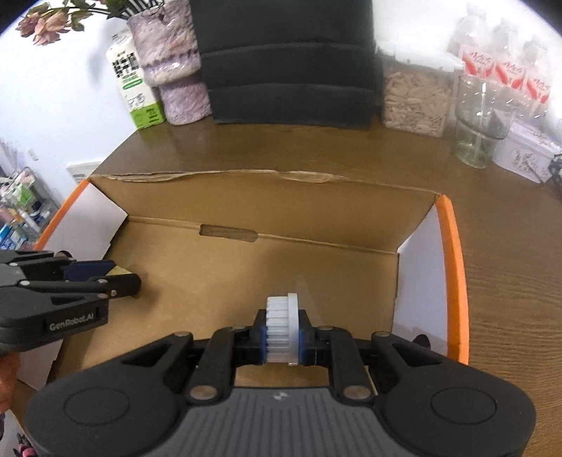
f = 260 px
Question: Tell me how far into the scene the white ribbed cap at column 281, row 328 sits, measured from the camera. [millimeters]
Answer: 105mm or so.

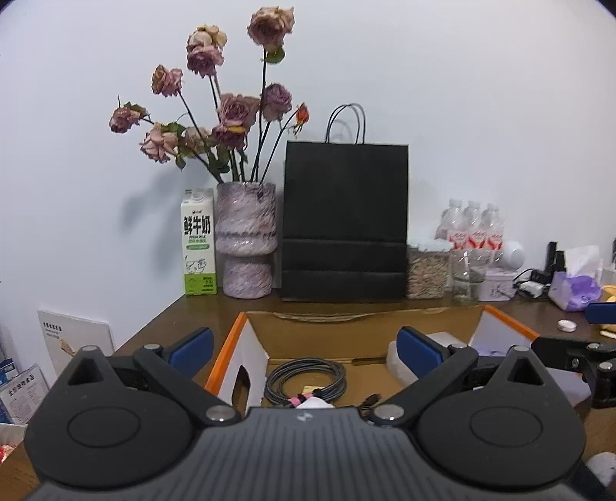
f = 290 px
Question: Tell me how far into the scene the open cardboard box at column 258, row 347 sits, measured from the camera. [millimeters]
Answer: 328mm or so.

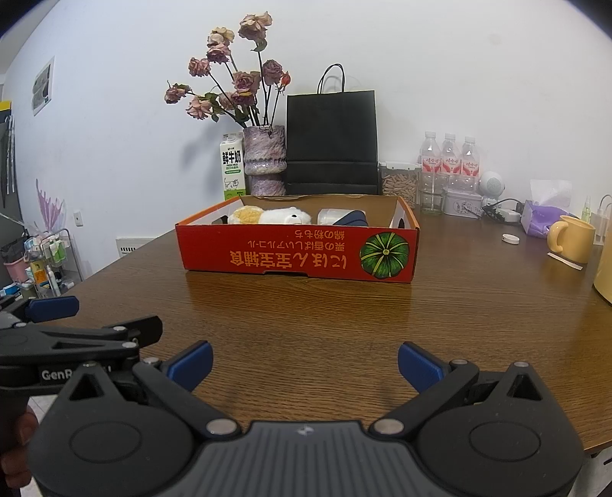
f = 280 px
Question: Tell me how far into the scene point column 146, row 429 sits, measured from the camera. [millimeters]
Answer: 48mm or so.

